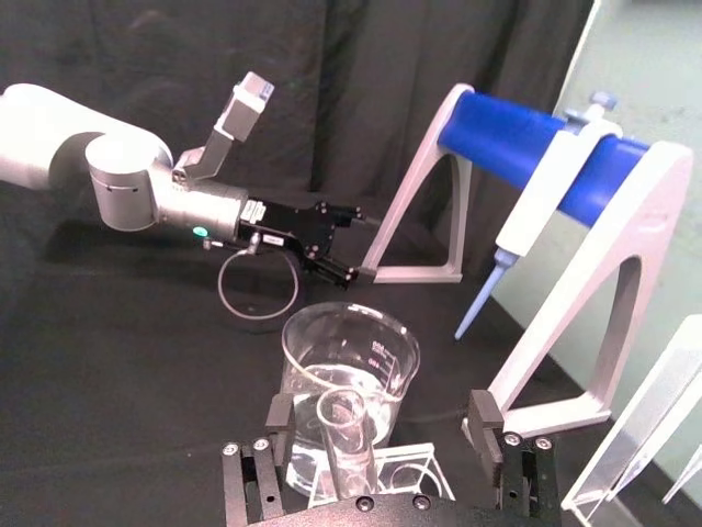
Out of point column 437, row 135 and point column 326, row 111, closest to the camera is point column 437, row 135.
The estimated depth of point column 580, row 201 from the camera is 348 mm.
Relative to the camera, point column 406, row 190 sits at a depth of 568 mm.
The distance between the camera and point column 470, row 236 comes out to 1044 mm.
